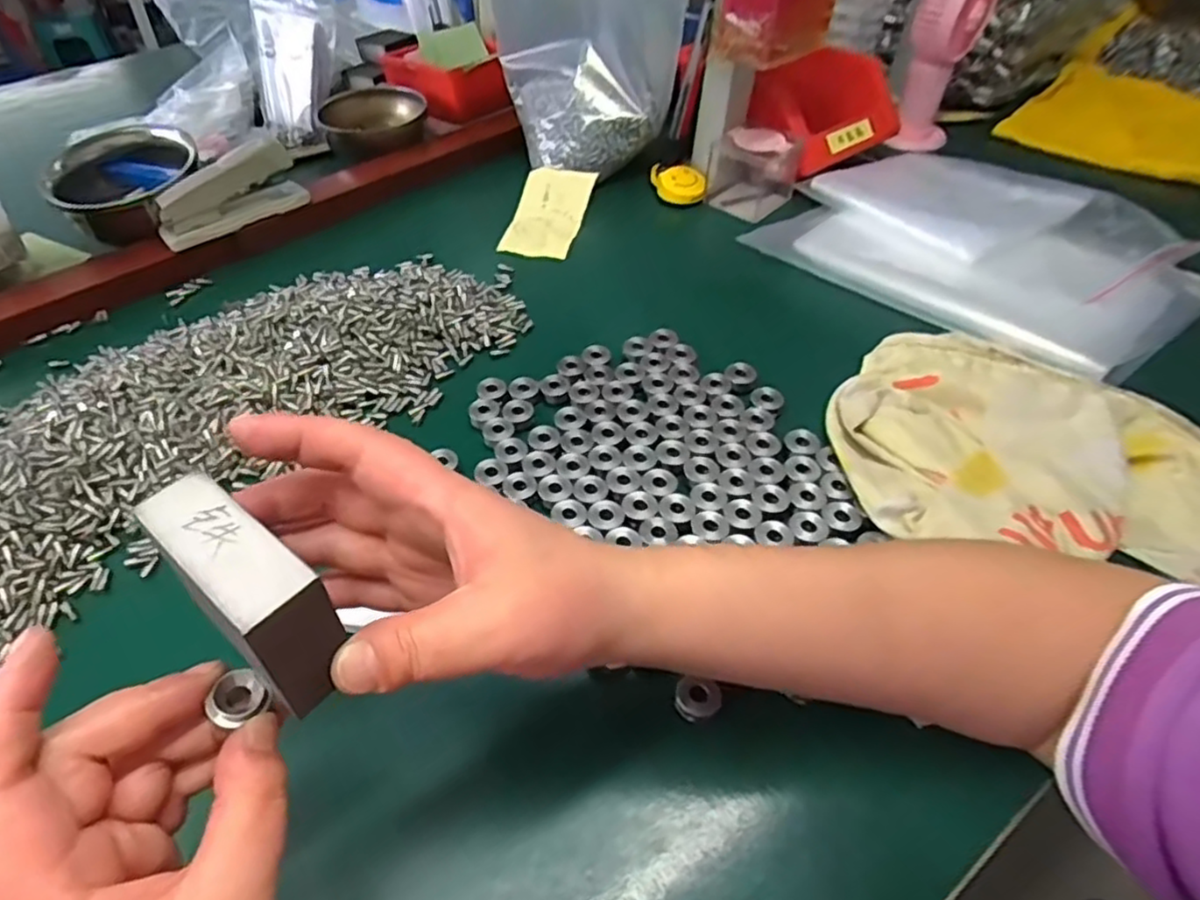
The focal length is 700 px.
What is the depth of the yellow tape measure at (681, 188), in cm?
63.3
